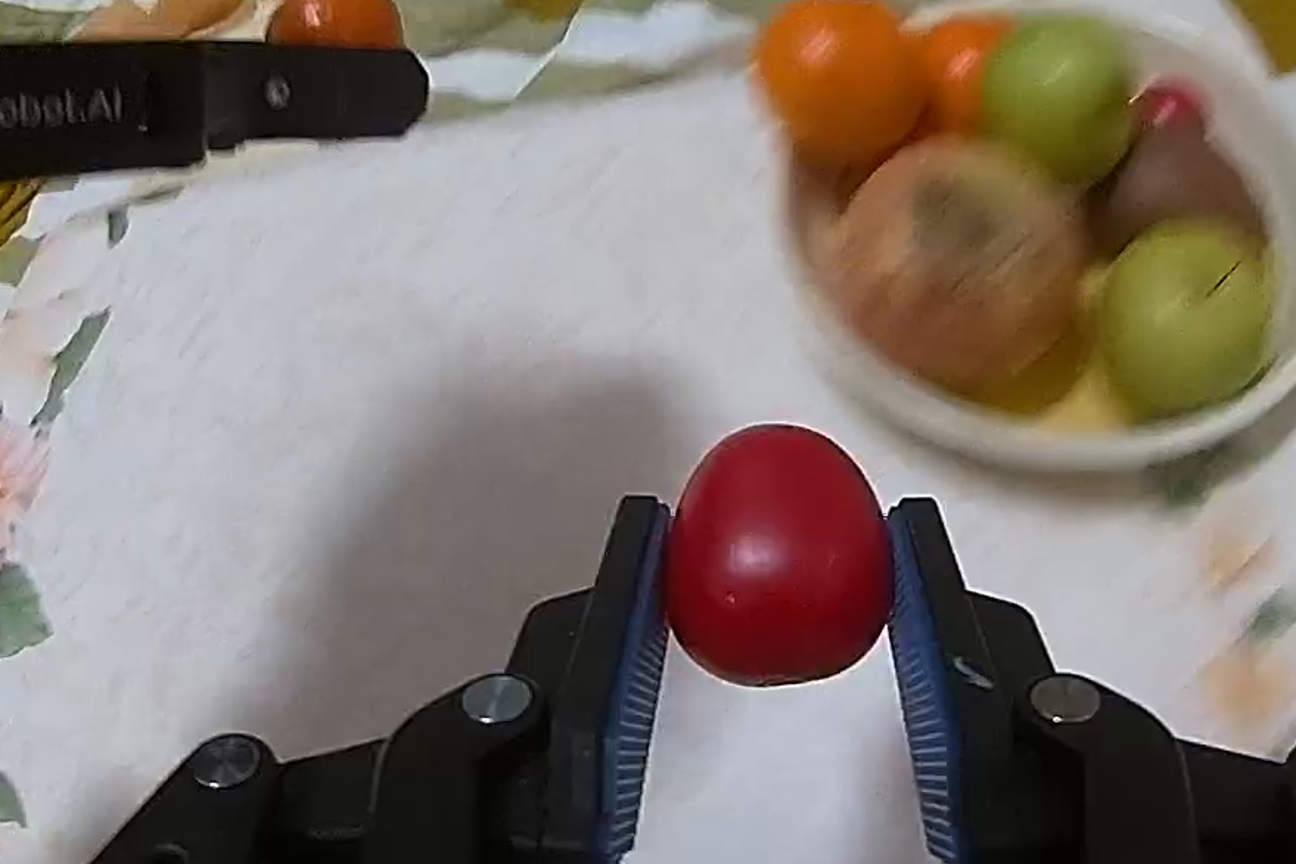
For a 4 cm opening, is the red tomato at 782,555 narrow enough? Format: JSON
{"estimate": true}
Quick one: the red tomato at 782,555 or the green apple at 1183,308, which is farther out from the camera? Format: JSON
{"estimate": "green apple"}
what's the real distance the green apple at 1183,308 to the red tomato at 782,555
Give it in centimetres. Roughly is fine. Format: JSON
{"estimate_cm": 17}
